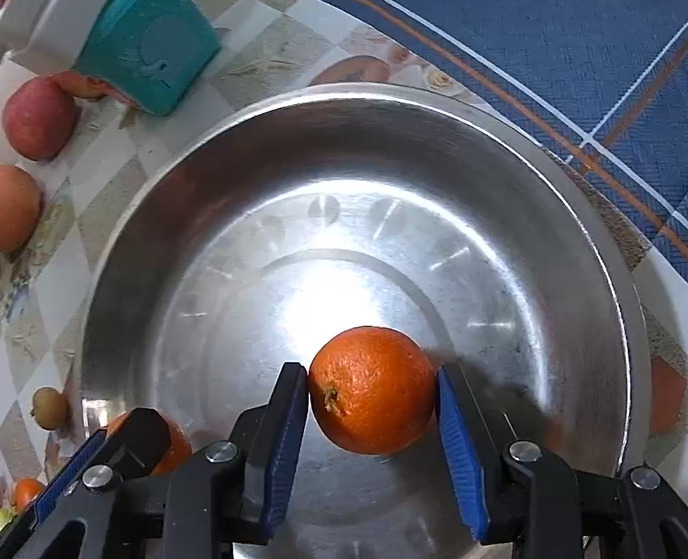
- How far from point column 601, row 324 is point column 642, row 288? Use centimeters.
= 3.8
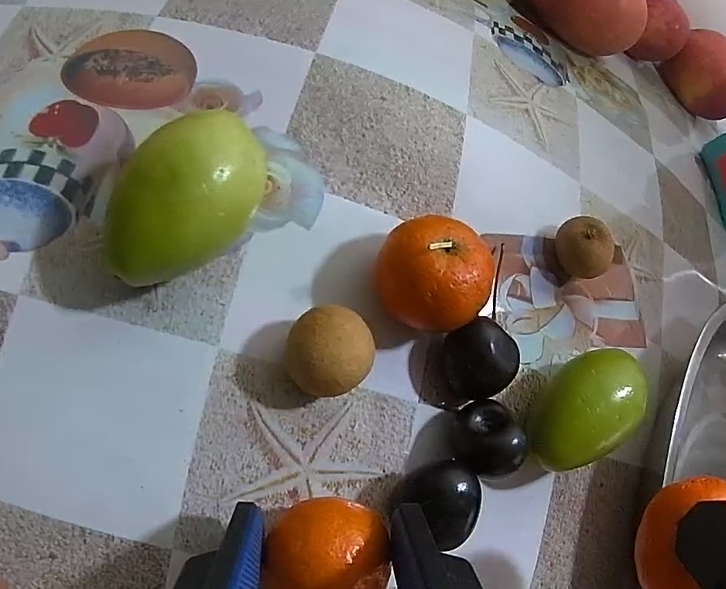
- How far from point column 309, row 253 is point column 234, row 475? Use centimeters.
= 7.5
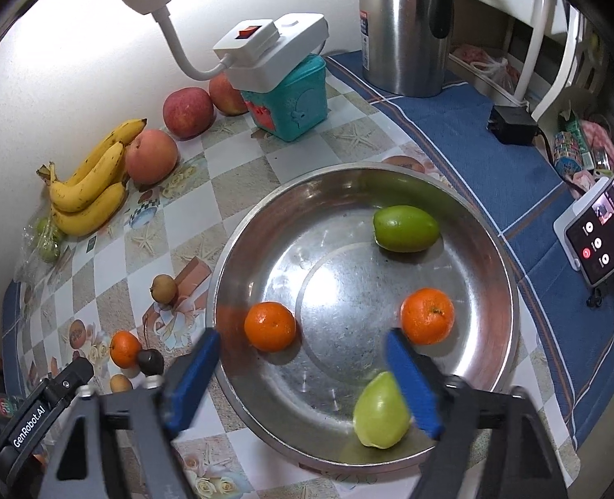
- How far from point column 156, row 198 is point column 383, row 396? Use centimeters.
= 31.7
